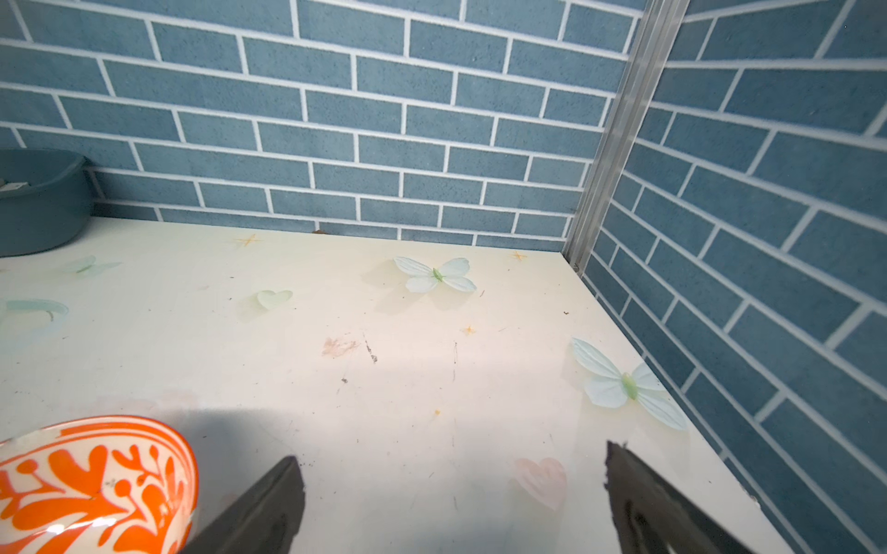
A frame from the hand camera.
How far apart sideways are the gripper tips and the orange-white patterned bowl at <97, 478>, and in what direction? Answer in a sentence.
With respect to the gripper tips, the lateral displacement of the orange-white patterned bowl is 177 millimeters to the left.

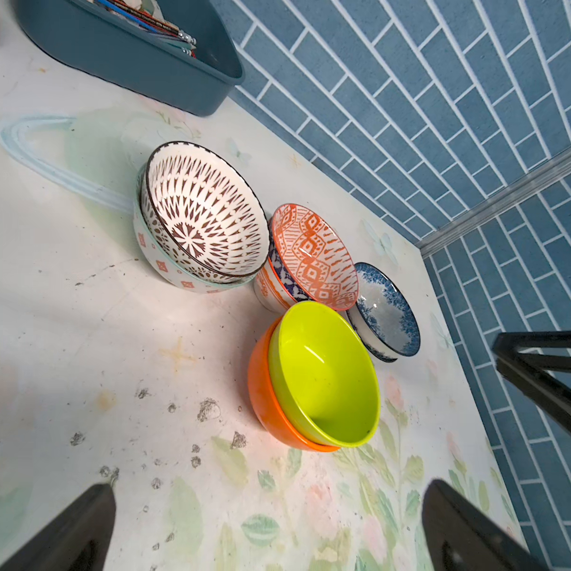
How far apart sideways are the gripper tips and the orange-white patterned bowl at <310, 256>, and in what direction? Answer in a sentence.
With respect to the gripper tips, the lateral displacement of the orange-white patterned bowl at <310, 256> is 51 millimeters to the right.

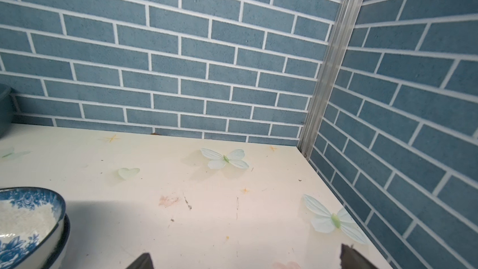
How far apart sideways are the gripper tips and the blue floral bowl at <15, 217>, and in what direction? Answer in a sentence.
With respect to the gripper tips, the lateral displacement of the blue floral bowl at <15, 217> is 222 millimeters to the left.

